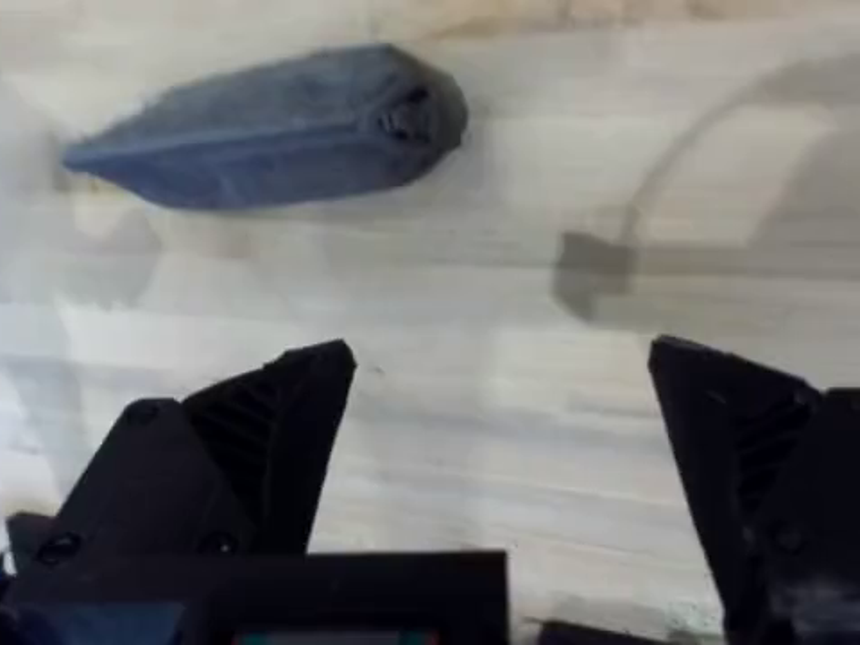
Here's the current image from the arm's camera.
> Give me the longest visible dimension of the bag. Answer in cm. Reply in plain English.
The real-world length of the bag comes to approximately 23.8 cm.
